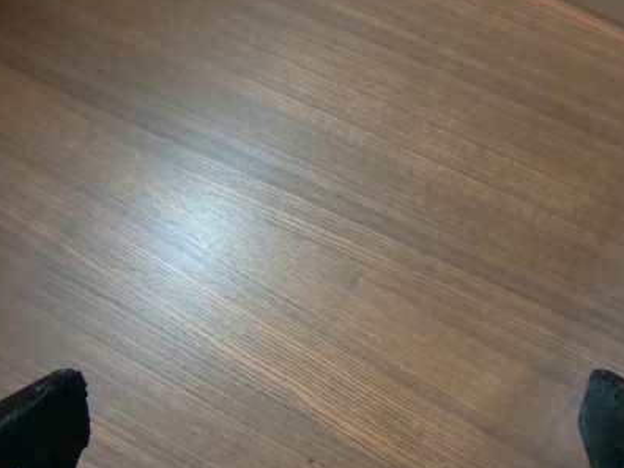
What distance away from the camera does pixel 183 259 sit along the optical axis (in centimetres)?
38.0

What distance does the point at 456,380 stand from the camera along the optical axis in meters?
0.349

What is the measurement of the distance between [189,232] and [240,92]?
0.392 ft

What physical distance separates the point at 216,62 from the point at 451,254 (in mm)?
242

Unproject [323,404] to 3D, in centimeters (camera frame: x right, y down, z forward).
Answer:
(0.8, 11.5, 35.1)

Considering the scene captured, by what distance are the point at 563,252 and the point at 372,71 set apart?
7.95 inches

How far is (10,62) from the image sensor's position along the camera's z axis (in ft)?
1.404

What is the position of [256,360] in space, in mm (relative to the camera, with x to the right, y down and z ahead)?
(-38, 87, 361)

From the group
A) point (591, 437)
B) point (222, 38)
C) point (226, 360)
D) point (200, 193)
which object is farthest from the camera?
point (222, 38)

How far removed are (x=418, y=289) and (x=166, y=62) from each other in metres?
0.271

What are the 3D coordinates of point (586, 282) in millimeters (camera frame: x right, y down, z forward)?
(198, 35, 358)

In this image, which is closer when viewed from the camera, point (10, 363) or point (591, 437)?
point (591, 437)

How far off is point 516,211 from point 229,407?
0.248 meters

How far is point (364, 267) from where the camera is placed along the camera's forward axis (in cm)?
37.1

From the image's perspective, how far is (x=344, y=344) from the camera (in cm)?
35.9

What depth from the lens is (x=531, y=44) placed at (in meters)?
0.403

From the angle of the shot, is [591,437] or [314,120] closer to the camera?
[591,437]

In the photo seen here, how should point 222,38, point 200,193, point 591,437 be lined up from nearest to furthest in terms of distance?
point 591,437 → point 200,193 → point 222,38

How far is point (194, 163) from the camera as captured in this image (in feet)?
1.302

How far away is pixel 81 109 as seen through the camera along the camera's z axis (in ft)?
1.357

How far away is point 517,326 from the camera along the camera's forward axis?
0.354 m

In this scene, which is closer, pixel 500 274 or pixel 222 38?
pixel 500 274
